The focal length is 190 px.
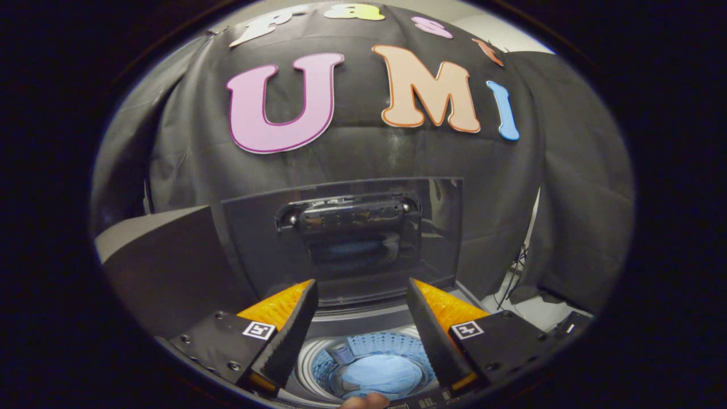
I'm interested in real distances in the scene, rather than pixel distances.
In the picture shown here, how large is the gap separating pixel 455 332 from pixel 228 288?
0.31 m

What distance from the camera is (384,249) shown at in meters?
0.28

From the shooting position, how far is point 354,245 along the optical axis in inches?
10.52

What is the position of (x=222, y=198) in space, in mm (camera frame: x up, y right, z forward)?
(40, -377, 374)

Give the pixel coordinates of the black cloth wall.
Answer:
(568,187)

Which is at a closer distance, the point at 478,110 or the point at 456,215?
the point at 456,215

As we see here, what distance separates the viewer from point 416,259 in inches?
11.59

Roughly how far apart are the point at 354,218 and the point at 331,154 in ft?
0.73

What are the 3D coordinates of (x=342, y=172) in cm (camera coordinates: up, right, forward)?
(10.2, -5.8, 41.2)

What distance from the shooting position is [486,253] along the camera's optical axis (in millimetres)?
603

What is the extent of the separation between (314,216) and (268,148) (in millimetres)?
267

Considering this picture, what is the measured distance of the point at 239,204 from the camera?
213 millimetres

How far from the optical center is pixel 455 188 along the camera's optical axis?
269 mm

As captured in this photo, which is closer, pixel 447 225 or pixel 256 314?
pixel 256 314

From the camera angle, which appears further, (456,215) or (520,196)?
(520,196)

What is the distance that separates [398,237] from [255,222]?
0.691ft

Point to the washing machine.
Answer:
(363, 324)

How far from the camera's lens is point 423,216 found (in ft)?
0.89

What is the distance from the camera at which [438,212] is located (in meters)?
0.28
